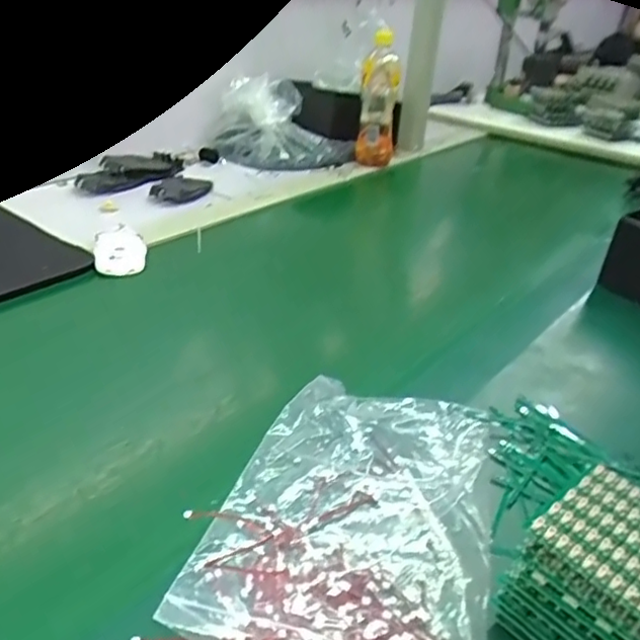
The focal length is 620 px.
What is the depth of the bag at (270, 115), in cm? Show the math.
Edge pixels: (220, 115), (354, 144)
Actual size ≈ 24.3 cm
Apparent size = √((354 - 220)² + (144 - 115)²) = 137 px
Depth = focal length · actual size / apparent size = 620 · 24.3 / 137 = 110.0 cm
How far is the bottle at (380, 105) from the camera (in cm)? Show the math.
Edge pixels: (385, 26), (373, 166)
Actual size ≈ 24.2 cm
Apparent size = √((385 - 373)² + (166 - 26)²) = 141 px
Depth = focal length · actual size / apparent size = 620 · 24.2 / 141 = 106.4 cm
